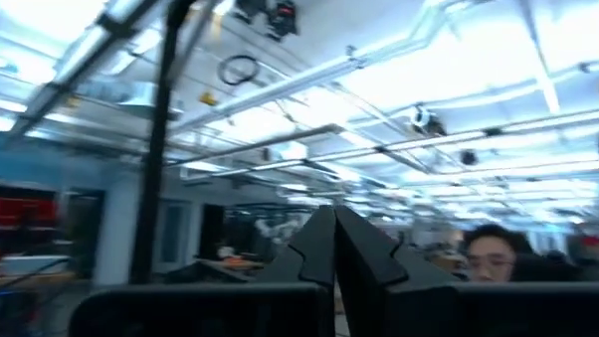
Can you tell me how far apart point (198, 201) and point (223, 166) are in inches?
23.41

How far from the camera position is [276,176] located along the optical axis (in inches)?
182.80

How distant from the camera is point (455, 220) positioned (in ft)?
14.606

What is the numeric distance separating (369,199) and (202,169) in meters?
2.399

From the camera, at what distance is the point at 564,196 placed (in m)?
4.256

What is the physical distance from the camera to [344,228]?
0.285 ft

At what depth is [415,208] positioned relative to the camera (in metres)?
4.492

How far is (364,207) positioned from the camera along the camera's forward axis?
4.505 metres

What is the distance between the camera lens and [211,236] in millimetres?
4269

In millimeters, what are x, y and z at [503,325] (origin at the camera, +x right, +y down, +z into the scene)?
(23, 17, 35)

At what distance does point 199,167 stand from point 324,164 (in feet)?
5.837

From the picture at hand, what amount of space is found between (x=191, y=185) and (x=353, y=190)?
2262 millimetres

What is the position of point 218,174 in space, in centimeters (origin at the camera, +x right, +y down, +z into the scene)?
(-114.8, 8.5, 459.3)

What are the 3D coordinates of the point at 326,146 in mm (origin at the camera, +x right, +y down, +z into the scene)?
(388, -310, 4572)

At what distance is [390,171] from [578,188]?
248.1 centimetres

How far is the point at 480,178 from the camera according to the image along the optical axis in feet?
14.398

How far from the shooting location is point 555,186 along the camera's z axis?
426.4 cm

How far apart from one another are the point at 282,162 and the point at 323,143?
25.77 inches
